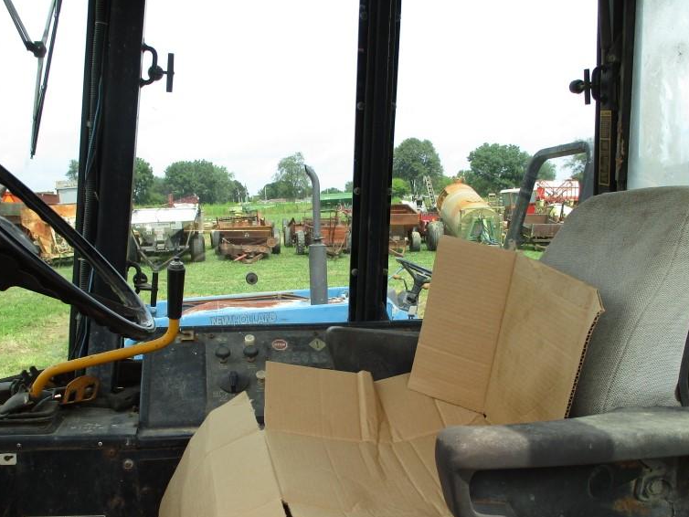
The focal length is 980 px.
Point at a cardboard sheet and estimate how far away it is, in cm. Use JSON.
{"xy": [359, 458], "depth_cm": 129.7}
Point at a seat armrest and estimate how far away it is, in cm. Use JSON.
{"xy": [591, 440], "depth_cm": 95.7}
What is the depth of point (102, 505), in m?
1.39
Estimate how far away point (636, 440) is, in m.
0.97
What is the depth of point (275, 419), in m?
1.36
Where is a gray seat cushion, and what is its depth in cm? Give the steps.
Location: (647, 287)
Endpoints: (617, 406), (672, 187)
Apparent size = √((672 − 617)² + (406 − 187)²) = 226 px
True size ≈ 26.1 cm
Distance = focal length × true size / apparent size = 980 × 26.1 / 226 = 113.2 cm
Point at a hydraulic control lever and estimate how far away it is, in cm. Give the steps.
Location: (132, 349)
Endpoints: (32, 398), (182, 299)
Apparent size = √((182 − 32)² + (398 − 299)²) = 180 px
True size ≈ 25.9 cm
Distance = focal length × true size / apparent size = 980 × 25.9 / 180 = 141.0 cm
